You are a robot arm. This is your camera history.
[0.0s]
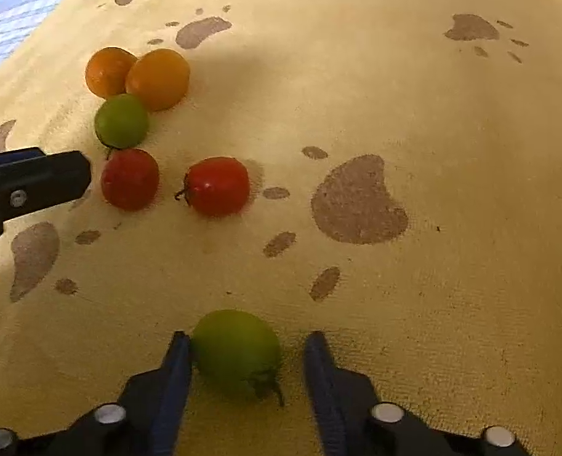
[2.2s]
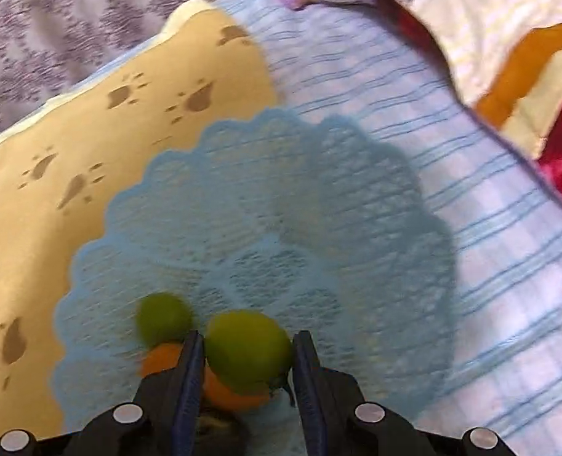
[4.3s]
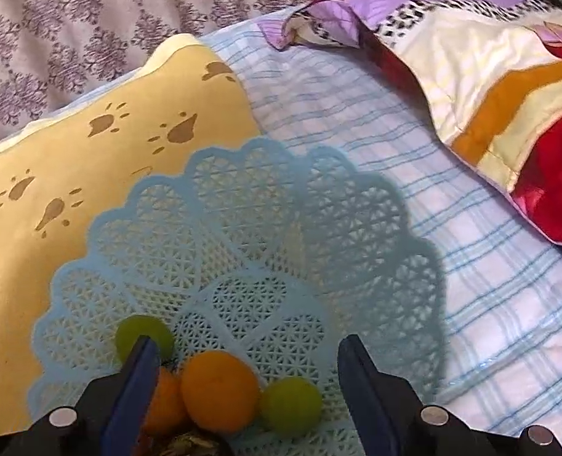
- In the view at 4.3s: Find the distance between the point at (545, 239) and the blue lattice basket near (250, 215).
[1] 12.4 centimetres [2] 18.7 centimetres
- 2
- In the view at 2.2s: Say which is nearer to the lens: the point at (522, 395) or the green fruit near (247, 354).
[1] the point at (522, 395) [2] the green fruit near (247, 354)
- 2
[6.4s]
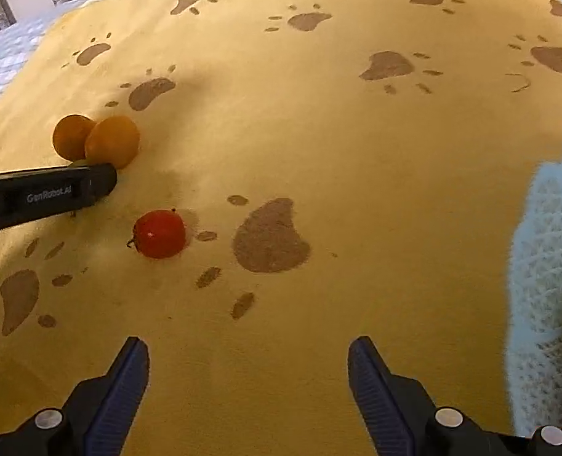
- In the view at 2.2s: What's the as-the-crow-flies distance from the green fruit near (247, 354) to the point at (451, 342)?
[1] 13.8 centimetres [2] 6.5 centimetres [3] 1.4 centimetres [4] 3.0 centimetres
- 2
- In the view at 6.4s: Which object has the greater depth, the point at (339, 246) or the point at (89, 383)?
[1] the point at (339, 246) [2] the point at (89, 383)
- 1
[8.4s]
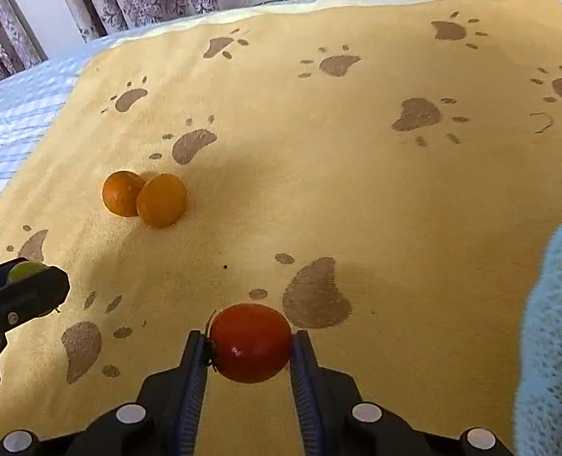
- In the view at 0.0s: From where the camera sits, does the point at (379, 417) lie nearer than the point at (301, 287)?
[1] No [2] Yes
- 2
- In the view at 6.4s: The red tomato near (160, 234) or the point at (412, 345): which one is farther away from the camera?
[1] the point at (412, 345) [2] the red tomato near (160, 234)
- 2
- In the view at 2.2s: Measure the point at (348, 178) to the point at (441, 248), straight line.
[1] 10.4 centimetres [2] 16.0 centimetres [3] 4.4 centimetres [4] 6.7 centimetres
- 4
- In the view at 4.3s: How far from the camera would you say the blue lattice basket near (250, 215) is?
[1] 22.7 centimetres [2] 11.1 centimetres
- 1
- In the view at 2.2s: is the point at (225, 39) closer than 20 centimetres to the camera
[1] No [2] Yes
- 1
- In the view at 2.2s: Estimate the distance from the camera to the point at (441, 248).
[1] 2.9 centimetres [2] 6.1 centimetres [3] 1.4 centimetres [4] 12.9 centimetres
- 4
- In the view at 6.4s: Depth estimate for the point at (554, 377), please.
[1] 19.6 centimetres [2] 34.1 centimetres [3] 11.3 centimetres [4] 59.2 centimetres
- 3
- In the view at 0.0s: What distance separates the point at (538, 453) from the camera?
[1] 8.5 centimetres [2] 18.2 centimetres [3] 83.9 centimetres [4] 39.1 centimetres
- 1
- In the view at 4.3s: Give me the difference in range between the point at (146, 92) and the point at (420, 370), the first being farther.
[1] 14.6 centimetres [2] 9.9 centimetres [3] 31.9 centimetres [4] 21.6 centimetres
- 3
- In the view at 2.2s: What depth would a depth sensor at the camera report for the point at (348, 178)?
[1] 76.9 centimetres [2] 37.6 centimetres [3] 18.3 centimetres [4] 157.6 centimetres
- 3
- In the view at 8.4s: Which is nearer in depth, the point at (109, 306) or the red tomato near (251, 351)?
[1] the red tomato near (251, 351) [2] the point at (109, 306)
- 1
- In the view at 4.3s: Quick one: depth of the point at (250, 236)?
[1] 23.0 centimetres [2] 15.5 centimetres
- 1
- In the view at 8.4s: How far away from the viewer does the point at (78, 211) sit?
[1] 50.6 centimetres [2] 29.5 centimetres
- 2
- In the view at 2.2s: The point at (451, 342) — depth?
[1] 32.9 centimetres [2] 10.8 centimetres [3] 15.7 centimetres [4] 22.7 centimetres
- 2
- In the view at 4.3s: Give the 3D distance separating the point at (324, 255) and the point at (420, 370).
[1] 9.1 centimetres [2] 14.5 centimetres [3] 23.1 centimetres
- 1
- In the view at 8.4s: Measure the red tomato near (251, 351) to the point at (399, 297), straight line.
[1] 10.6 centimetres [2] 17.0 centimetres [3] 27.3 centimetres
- 1
